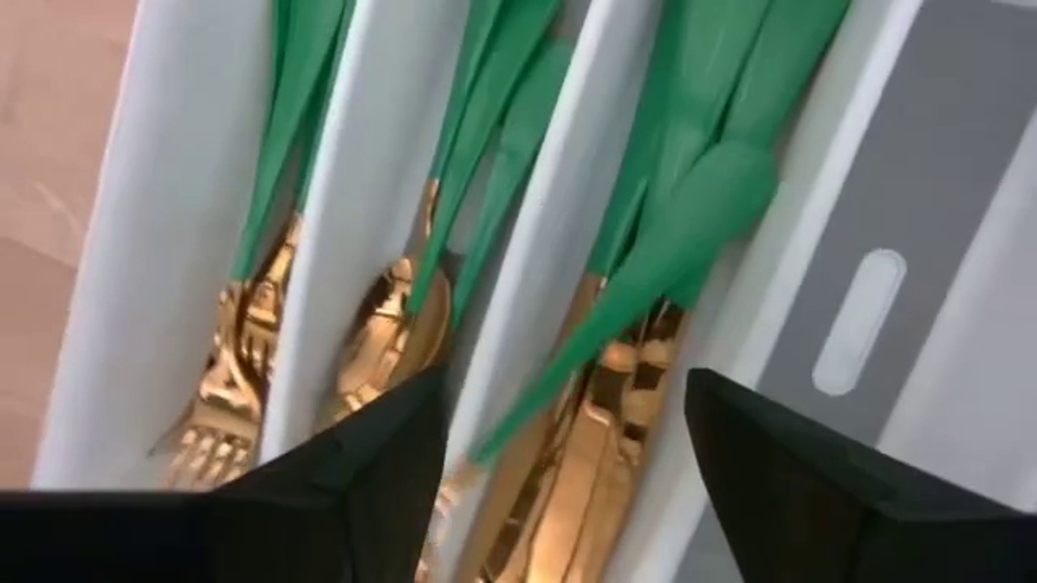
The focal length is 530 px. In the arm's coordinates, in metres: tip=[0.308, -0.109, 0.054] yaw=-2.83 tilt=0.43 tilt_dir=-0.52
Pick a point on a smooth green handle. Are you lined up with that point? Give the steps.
Smooth green handle: at (527, 120)
Where the gripper would land: (605, 350)
Error right in the image ~ -0.022 m
Error up in the image ~ 0.068 m
Image right, in the arm's axes = (cos(yaw), sin(yaw)) = (cos(-2.83), sin(-2.83)) = (-0.952, -0.307)
Image up, in the arm's axes = (-sin(yaw), cos(yaw)) = (0.307, -0.952)
Move = error right * image right + error up * image up = -0.022 * (-0.952, -0.307) + 0.068 * (0.307, -0.952) = (0.042, -0.058) m
New position = tip + move = (0.308, -0.109) + (0.042, -0.058) = (0.350, -0.167) m
Length of the move = sqrt(0.042**2 + (-0.058)**2) = 0.072 m
Lined up (within 0.02 m)? 0.072 >= 0.02, so no
